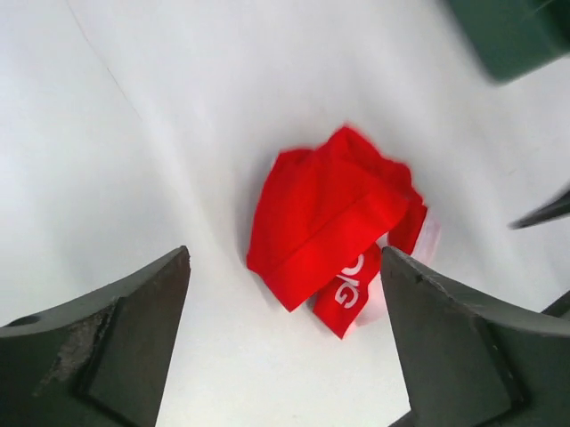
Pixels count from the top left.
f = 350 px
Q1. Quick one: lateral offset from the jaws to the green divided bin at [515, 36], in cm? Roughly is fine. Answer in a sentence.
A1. Measured sideways from the fingers, the position of the green divided bin at [515, 36] is 25 cm right.

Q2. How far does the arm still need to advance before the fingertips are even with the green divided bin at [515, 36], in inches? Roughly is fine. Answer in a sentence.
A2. The approach depth from the fingertips to the green divided bin at [515, 36] is about 12 in.

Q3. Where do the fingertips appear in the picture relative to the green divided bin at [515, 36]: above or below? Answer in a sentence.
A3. The fingertips appear below the green divided bin at [515, 36] in the picture.

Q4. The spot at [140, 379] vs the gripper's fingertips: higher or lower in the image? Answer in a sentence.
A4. The spot at [140, 379] is lower in the image.

